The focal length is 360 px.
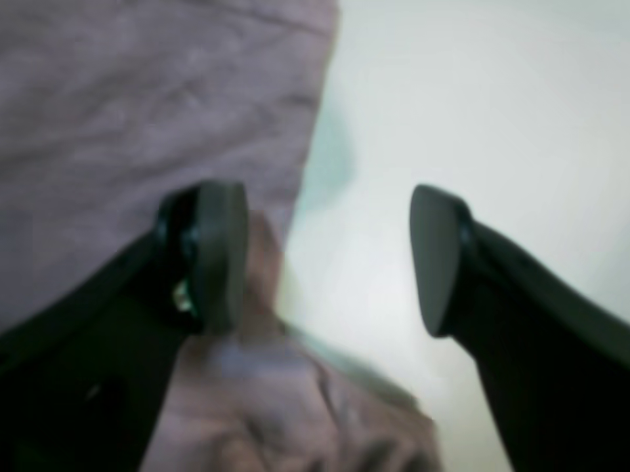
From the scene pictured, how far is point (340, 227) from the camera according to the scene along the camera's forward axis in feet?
0.477

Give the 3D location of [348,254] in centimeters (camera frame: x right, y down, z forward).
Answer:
(1.4, 0.7, 14.9)

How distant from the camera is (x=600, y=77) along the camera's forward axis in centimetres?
15.0

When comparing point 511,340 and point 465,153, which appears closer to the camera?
point 511,340

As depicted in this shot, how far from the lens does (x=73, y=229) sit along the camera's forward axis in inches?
5.06

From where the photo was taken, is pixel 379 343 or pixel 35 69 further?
pixel 379 343

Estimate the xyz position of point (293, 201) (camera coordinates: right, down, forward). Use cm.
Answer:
(-0.8, -1.3, 13.9)

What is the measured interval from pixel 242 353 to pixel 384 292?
0.065m

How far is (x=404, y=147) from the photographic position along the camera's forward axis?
0.464ft

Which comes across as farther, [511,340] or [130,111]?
[130,111]

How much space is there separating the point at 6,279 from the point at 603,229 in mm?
252

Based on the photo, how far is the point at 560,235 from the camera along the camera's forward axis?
165 mm

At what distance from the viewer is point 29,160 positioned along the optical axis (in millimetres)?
120

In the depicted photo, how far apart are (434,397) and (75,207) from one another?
0.175m

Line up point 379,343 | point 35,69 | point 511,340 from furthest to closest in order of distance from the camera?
1. point 379,343
2. point 35,69
3. point 511,340

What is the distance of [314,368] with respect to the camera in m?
0.154

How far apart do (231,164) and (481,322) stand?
97 mm

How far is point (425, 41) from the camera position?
133 mm

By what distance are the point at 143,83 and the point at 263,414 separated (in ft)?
0.440

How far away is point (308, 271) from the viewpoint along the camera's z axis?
0.148m

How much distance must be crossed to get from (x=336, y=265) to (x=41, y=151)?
0.363 feet

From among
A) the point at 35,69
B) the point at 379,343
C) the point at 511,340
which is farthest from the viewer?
the point at 379,343

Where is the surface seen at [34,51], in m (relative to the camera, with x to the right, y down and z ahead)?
(-0.086, -0.057, 0.113)
